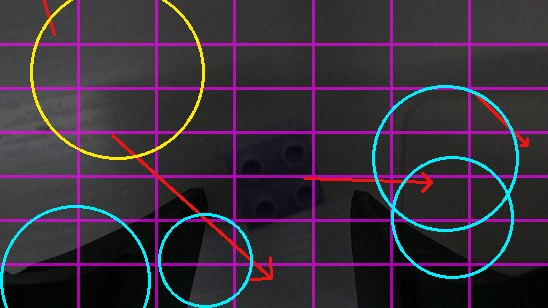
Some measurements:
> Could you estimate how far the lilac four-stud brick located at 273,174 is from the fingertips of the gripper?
approximately 0.7in
